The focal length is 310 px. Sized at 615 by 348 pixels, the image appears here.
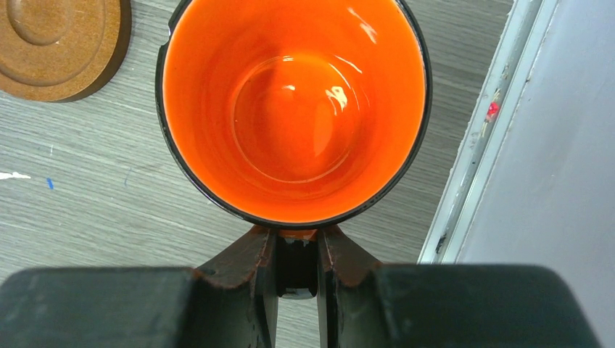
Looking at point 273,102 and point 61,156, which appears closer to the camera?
point 273,102

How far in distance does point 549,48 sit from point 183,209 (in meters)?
0.247

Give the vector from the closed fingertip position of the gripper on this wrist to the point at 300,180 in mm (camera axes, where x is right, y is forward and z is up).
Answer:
(2, -9, 17)

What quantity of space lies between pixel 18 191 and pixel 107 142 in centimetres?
7.6

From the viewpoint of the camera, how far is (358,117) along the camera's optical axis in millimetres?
133

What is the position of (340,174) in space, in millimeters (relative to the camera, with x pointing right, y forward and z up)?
(15, 131, 2)

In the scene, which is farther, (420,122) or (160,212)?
(160,212)

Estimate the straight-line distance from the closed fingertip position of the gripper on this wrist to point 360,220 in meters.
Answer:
0.069

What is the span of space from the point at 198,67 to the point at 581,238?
244 mm

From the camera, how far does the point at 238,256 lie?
0.289ft

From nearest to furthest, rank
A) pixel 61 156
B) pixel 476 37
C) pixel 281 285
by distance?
pixel 281 285
pixel 476 37
pixel 61 156

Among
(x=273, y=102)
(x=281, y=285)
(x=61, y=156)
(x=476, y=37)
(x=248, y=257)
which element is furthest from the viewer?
(x=61, y=156)

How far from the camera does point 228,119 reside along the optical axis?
130 millimetres

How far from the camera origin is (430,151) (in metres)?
0.196

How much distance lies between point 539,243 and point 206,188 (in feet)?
0.697

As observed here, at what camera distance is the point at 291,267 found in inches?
4.54

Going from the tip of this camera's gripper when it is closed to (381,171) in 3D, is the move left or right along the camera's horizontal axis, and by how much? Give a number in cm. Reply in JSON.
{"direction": "right", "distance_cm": 2.9}

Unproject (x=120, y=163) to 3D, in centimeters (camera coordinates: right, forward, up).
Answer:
(-12.3, 20.8, 1.0)

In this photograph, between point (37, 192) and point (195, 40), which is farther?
point (37, 192)

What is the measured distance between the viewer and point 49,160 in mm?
211

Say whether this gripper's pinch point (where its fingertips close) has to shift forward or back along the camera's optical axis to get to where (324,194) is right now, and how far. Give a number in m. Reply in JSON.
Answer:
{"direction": "back", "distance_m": 0.028}

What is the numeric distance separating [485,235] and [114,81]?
0.260m

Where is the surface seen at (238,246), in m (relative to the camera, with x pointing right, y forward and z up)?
(-0.020, 0.097, -0.021)

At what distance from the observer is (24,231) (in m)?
0.221

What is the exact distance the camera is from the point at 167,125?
0.095 metres

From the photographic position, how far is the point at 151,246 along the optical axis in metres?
0.216

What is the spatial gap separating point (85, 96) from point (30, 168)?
67 mm
